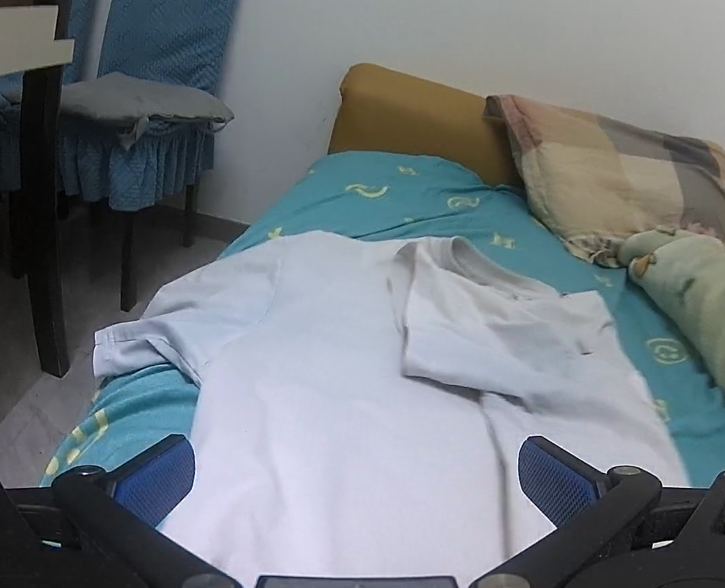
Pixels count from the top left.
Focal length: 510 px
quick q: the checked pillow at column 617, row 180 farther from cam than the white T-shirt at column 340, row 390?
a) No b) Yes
b)
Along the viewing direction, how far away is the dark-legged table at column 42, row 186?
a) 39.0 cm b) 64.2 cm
b)
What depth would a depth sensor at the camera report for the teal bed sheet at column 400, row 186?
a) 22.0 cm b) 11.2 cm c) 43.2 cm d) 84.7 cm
d)
